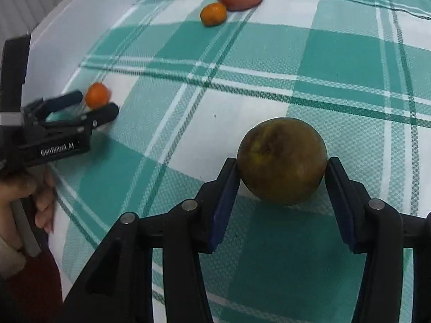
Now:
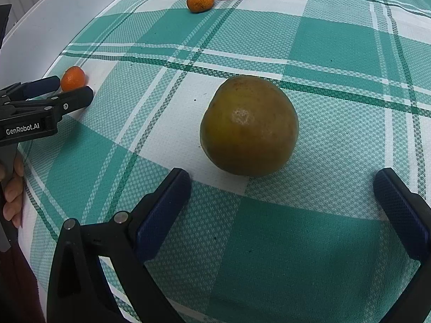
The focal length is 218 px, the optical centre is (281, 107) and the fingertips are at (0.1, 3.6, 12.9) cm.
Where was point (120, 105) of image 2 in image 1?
[146, 120]
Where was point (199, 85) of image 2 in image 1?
[217, 101]
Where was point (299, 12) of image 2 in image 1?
[308, 24]
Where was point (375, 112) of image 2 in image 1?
[376, 124]
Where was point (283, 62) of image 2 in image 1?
[293, 78]
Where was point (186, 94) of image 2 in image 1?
[207, 110]
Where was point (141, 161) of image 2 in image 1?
[170, 172]
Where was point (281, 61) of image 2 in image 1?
[292, 77]
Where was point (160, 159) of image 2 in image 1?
[187, 170]
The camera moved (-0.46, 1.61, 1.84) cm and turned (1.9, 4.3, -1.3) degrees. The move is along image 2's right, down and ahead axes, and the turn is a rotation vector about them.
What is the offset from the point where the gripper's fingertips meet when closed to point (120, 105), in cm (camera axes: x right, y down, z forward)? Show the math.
Same point in image 1: (146, 120)
Lens distortion: too large to triangulate
Estimated depth ~ 14.0 cm
Right of the camera ~ -12.9 cm
Down from the camera ~ -0.1 cm
Offset = (right, down, depth) - fingertips = (-12.9, -0.1, 14.0) - (0.1, 3.6, 12.9) = (-13.0, -3.7, 1.1) cm
Would the fingertips close on that exact spot? no
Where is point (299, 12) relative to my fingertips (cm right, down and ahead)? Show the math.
Same point in image 1: (308, 24)
Lens distortion: too large to triangulate
Estimated depth ~ 21.3 cm
Right of the camera ~ 1.9 cm
Down from the camera ~ -10.0 cm
Offset = (right, down, depth) - fingertips = (1.9, -10.0, 21.3) - (0.1, 3.6, 12.9) = (1.8, -13.6, 8.4) cm
Would the fingertips close on that exact spot? no
